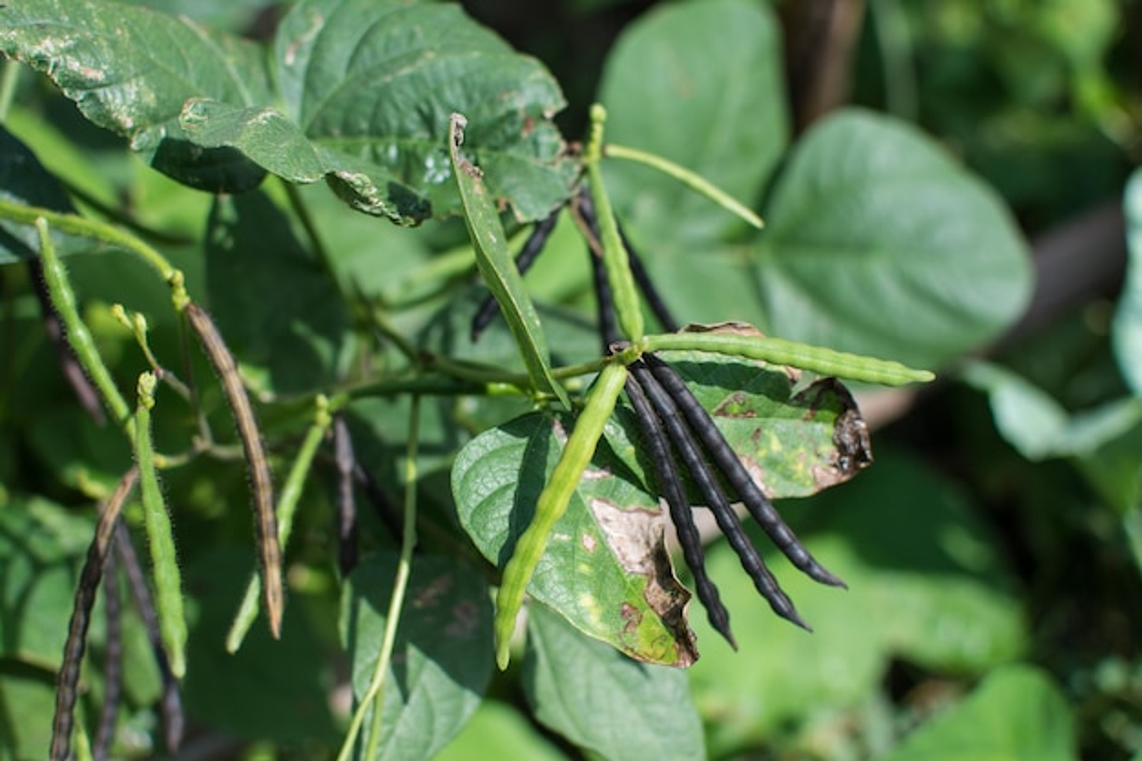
From this photo, how wide is the green bean pod at 555,500? Use inches.
Answer: 0.2 in
how big is the dark purple bean pod at 677,508 lengthwise
Use inches.
Answer: 2.5 in
